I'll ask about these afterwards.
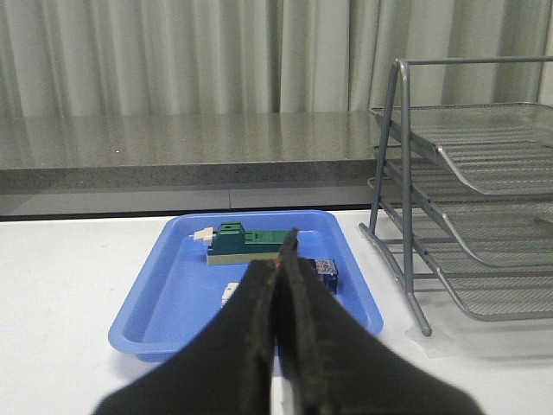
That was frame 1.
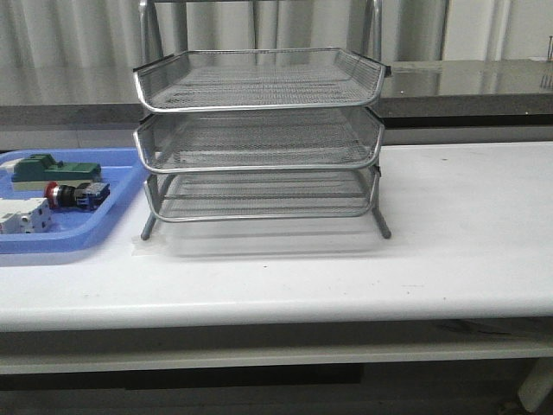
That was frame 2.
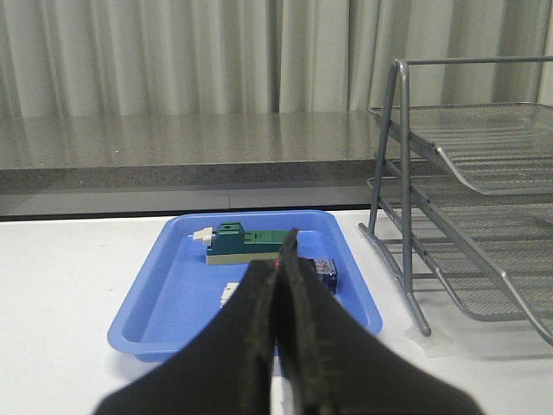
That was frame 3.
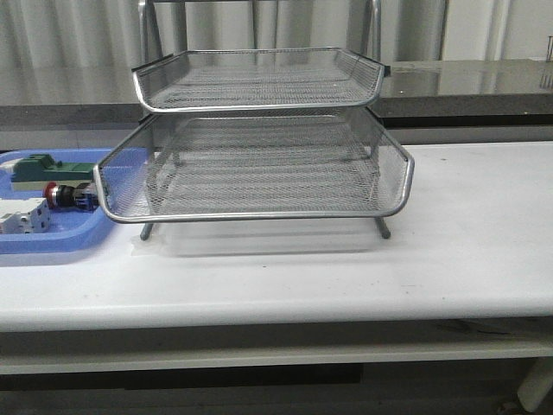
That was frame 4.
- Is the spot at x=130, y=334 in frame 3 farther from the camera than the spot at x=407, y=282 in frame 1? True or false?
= false
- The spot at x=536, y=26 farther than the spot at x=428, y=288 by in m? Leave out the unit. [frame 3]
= 0.674
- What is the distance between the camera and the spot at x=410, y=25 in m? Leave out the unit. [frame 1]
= 1.189
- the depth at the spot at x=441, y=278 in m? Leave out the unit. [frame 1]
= 0.407
